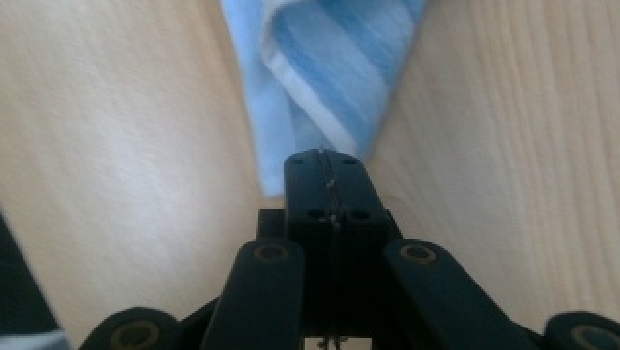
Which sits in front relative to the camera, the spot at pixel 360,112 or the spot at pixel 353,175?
the spot at pixel 353,175
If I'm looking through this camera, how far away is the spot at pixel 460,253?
162 mm
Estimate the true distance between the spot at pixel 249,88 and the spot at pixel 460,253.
98 mm
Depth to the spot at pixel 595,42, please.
154 mm
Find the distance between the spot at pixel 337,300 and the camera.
82 mm
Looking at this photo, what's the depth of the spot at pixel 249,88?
140 mm
